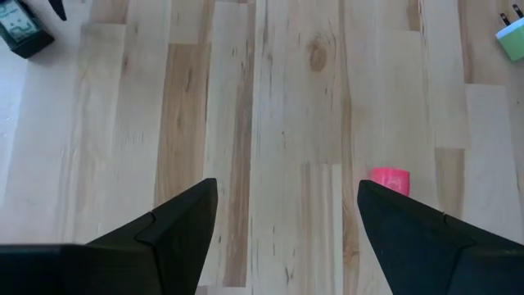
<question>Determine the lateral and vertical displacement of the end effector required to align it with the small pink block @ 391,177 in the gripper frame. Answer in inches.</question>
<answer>right: 3.9 inches, down: 1.8 inches</answer>
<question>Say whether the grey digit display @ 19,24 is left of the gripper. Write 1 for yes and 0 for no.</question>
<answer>1</answer>
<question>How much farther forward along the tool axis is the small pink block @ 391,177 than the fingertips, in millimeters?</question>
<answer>about 109 millimeters</answer>
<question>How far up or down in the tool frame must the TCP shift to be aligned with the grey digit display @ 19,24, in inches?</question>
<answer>up: 3.2 inches</answer>
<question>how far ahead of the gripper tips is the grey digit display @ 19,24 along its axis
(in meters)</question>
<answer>about 0.180 meters</answer>
